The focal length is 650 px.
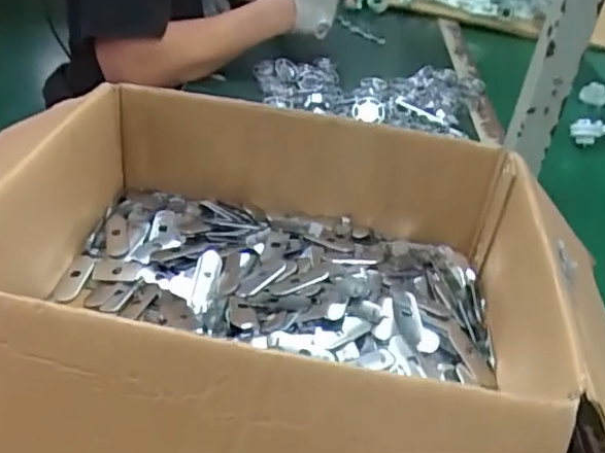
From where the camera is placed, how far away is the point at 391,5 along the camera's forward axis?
1.239 m

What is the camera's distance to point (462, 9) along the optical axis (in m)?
1.251

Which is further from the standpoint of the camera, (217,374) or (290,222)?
(290,222)

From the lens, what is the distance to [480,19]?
1.235 meters

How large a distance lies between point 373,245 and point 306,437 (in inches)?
10.36

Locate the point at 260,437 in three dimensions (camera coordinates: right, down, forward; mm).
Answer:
(-21, 106, 325)

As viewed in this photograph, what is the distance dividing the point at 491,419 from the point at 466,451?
0.021 meters

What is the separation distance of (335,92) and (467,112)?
208mm

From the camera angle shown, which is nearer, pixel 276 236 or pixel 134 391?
pixel 134 391

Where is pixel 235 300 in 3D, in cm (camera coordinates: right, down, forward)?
(-5.1, 5.6, 49.0)

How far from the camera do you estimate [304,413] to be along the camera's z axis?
1.044ft

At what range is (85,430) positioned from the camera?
0.340 meters

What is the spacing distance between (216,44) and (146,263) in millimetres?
504

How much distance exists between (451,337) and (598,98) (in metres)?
0.686

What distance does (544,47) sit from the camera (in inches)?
25.25

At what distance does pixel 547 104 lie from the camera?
0.664 meters

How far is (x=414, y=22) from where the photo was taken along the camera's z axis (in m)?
1.267

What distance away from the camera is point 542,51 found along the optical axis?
646mm

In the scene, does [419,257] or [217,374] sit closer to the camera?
[217,374]

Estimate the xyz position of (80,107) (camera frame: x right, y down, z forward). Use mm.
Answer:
(-188, -101, 542)

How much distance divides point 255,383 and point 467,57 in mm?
878
